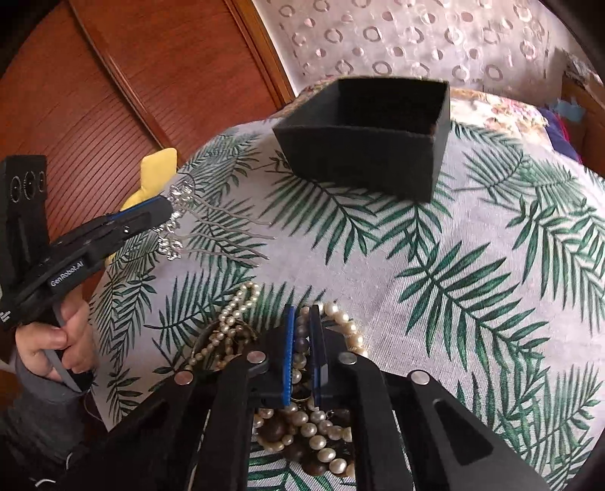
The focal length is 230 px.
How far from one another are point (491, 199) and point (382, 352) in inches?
5.51

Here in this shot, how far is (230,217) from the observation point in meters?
0.216

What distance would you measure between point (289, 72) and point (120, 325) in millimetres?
2368

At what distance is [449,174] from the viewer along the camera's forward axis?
0.512ft

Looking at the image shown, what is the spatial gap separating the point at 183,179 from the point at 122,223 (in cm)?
23.0

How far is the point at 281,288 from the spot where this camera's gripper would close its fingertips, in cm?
3.1

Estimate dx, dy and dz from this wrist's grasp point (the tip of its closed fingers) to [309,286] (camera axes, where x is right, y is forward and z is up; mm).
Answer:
(4, 18, 16)

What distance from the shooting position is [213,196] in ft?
0.828

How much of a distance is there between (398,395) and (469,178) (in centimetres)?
17.3

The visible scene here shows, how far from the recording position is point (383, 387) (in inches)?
2.42

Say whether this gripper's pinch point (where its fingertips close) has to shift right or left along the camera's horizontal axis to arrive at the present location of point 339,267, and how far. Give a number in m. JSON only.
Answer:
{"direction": "right", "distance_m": 0.023}

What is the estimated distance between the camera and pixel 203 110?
78.9cm

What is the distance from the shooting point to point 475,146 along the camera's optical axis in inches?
6.36

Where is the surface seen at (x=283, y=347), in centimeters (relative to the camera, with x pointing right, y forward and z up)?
(-0.7, 8.7, -3.7)

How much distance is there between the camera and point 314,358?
0.266ft

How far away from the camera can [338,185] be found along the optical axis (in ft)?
0.621

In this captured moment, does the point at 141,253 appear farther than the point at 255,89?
No

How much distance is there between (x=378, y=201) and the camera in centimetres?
16.5

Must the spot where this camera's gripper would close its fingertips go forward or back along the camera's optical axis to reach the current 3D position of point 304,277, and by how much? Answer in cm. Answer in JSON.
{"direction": "forward", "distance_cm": 2.3}

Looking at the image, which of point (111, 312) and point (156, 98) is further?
point (156, 98)

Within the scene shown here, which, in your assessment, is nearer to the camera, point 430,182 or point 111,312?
point 430,182

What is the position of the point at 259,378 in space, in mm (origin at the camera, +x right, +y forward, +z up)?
(-15, 72, -43)

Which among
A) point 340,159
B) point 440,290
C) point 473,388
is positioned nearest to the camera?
point 473,388

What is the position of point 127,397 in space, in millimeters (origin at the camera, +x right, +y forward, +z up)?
(-165, 141, -135)

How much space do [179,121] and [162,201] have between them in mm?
841

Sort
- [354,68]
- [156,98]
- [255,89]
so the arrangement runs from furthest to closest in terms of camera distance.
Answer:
[354,68], [255,89], [156,98]

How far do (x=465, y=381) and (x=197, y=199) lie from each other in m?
0.309
